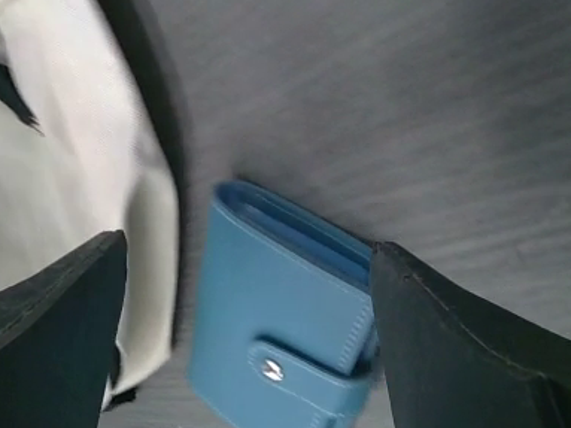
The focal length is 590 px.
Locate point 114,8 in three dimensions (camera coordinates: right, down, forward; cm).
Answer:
(-7.2, -8.6, 23.5)

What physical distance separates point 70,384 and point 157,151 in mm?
129

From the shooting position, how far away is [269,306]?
0.22 meters

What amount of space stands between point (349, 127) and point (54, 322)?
120mm

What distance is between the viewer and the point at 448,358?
0.09 meters

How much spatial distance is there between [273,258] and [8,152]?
0.12m

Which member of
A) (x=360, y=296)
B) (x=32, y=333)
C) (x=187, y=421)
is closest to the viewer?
(x=32, y=333)

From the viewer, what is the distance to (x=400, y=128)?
180 mm

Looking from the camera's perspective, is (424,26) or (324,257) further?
(324,257)

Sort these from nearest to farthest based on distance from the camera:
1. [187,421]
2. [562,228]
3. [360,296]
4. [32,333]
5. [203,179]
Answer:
[32,333], [562,228], [360,296], [203,179], [187,421]

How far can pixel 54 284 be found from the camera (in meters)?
0.10

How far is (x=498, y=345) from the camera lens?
81 millimetres

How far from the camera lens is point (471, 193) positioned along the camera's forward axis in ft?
0.57

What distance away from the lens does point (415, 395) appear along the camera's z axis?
110 millimetres

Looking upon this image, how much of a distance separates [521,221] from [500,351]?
99 mm

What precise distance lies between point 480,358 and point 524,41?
10.1 centimetres

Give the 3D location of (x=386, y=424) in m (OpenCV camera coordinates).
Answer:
(0.039, 0.080, 0.231)

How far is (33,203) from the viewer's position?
0.24 meters

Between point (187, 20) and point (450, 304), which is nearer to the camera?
point (450, 304)

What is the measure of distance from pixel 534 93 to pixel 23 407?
0.14 metres

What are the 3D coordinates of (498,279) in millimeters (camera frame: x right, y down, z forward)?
(64, 19, 179)

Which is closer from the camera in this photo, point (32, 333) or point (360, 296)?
point (32, 333)

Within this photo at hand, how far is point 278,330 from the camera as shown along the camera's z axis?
219mm
